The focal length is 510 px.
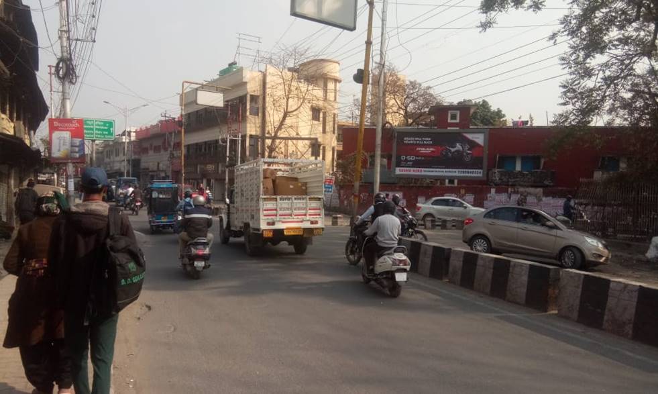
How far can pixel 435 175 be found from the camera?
108ft

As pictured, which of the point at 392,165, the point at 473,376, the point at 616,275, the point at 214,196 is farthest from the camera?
the point at 214,196

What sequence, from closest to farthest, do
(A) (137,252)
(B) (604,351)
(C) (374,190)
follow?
(A) (137,252) → (B) (604,351) → (C) (374,190)

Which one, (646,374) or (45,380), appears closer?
(45,380)

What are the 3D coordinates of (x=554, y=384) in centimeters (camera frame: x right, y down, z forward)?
(215, 178, 485)

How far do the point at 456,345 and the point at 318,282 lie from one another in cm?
428

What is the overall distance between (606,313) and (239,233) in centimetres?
1091

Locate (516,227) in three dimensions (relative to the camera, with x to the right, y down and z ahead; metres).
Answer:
(4.94, 0.80, 13.45)

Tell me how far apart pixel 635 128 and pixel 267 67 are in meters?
32.0

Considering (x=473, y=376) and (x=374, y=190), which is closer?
(x=473, y=376)

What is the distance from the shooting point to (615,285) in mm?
6730

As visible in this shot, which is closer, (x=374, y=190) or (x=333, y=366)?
(x=333, y=366)

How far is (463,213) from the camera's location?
25891 mm

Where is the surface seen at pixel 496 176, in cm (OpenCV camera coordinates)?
(1133, -136, 3441)

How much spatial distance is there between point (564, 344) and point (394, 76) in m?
39.6

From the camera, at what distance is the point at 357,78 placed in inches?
674

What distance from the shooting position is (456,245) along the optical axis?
56.9 feet

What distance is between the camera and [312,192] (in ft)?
44.4

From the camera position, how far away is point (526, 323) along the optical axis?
7.17 metres

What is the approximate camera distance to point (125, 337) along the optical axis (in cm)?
646

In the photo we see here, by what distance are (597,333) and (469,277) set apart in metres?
2.99

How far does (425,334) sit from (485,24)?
1257 cm

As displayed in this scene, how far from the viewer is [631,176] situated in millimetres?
19406
